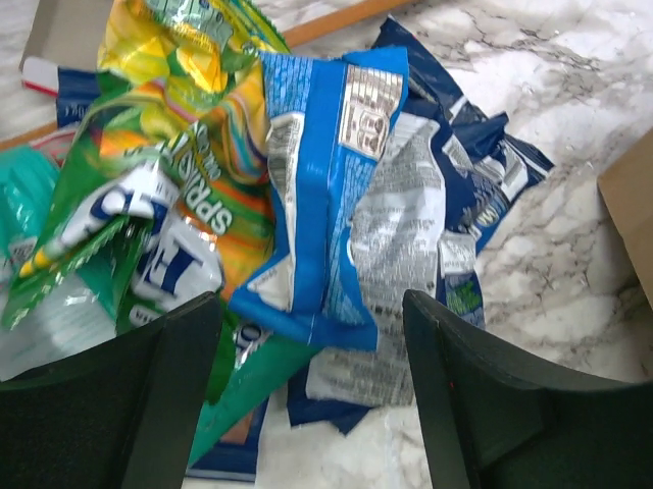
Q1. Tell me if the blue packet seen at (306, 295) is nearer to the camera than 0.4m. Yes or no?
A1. Yes.

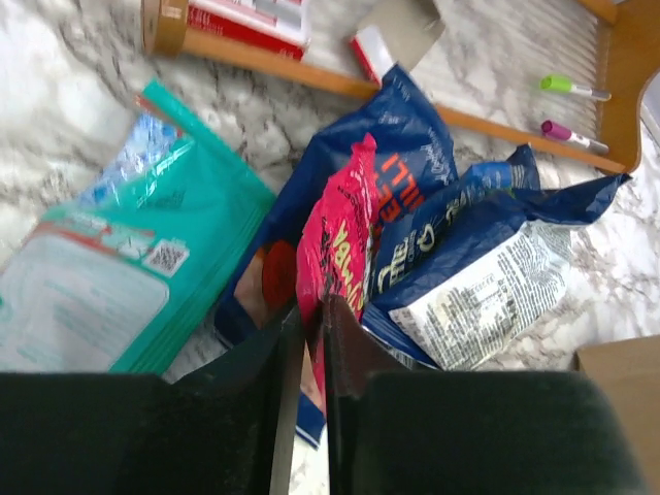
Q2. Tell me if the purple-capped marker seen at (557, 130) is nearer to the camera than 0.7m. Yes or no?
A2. Yes.

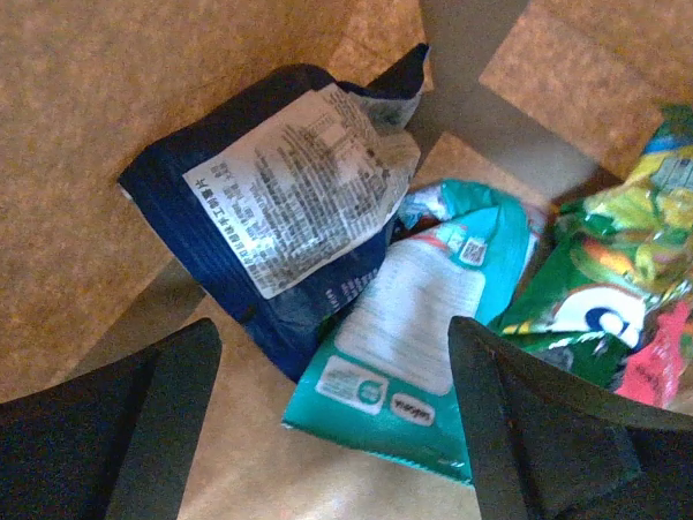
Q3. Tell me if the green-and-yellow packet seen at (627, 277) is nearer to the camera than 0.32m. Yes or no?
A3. Yes.

